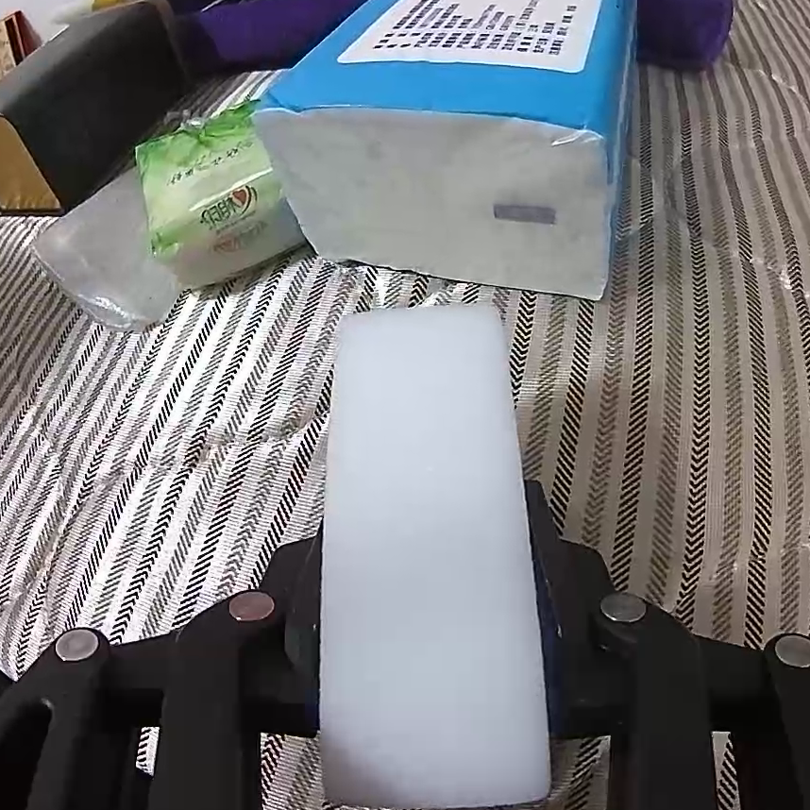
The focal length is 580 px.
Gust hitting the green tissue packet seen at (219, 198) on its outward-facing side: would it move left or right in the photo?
Right.
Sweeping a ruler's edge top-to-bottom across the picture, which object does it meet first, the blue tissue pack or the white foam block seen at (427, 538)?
The blue tissue pack.
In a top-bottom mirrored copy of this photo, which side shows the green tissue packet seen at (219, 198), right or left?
Left.
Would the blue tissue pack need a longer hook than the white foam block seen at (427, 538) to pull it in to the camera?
Yes.
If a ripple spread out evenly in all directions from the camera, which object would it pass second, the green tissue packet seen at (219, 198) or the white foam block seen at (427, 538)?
The green tissue packet.
